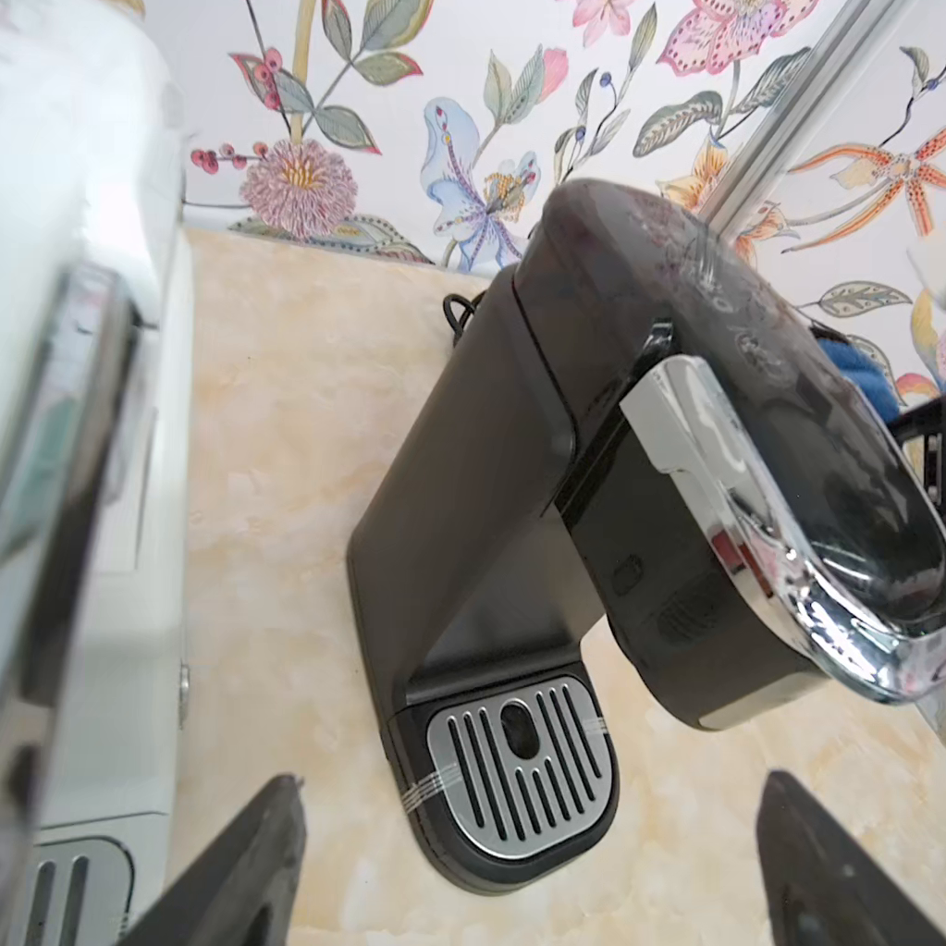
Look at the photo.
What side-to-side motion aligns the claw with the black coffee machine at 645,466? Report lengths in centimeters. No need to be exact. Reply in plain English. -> Relative to the jaws, the side-to-side position of the black coffee machine at 645,466 is 3 centimeters to the right.
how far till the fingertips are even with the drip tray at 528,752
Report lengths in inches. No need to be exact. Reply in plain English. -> Looking down the gripper's axis, the fingertips are behind the drip tray at 528,752 by 6 inches.
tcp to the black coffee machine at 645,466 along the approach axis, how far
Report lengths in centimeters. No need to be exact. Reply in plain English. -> The remaining forward travel before the fingers are even with the black coffee machine at 645,466 is 11 centimeters.
